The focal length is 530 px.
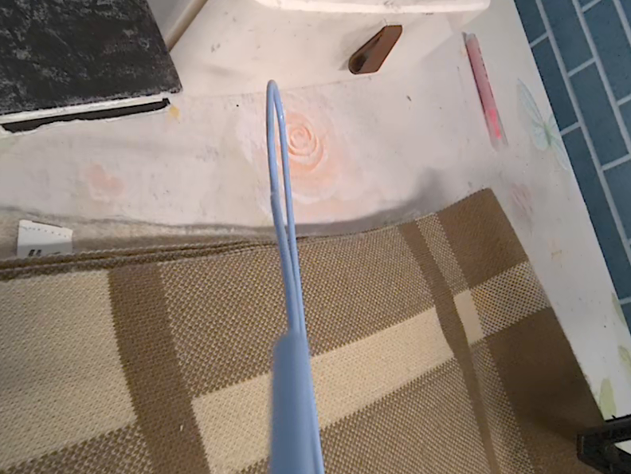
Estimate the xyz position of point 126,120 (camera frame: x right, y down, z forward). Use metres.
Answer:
(-0.093, -0.053, 0.262)

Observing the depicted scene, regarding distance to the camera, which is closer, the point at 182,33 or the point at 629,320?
the point at 182,33

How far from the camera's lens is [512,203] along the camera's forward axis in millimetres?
504

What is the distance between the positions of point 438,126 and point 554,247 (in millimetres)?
187

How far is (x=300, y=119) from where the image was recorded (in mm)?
342

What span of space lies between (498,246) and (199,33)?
24.4cm

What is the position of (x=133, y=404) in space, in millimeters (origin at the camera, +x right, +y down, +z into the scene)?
(-71, 61, 208)

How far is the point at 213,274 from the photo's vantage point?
0.249 m

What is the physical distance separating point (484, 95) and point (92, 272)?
0.422 meters

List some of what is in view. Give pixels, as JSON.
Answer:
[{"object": "thin light-blue wire hanger", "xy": [292, 391]}]

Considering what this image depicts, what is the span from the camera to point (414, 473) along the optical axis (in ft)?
0.942

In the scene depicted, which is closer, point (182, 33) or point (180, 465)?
point (180, 465)

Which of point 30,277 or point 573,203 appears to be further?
point 573,203

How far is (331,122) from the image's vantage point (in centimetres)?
36.0

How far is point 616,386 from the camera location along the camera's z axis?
535 millimetres

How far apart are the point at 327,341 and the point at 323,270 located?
3.6 centimetres

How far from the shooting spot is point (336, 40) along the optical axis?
1.023 ft

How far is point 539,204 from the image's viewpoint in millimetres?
546
